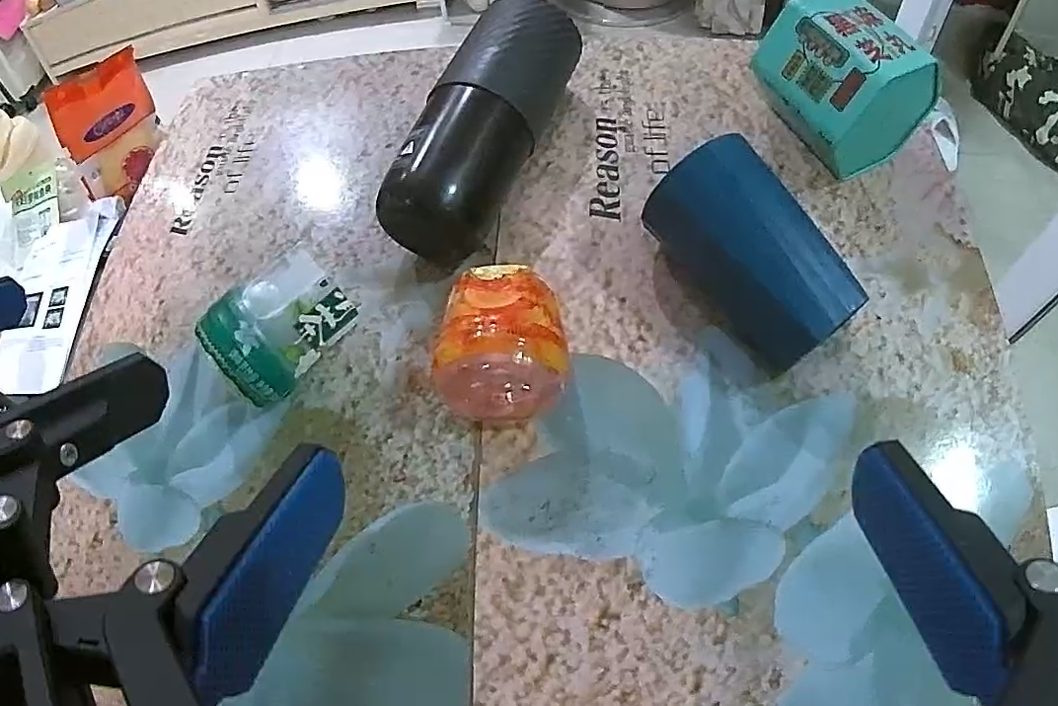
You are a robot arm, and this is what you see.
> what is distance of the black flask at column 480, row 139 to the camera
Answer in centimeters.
32.5 centimeters
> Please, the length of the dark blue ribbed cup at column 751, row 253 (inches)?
4.6 inches
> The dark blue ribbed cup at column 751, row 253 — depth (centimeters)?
29.3 centimeters
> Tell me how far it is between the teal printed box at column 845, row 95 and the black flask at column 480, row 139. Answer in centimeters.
21.5 centimeters
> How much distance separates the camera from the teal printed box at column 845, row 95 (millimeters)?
332 millimeters
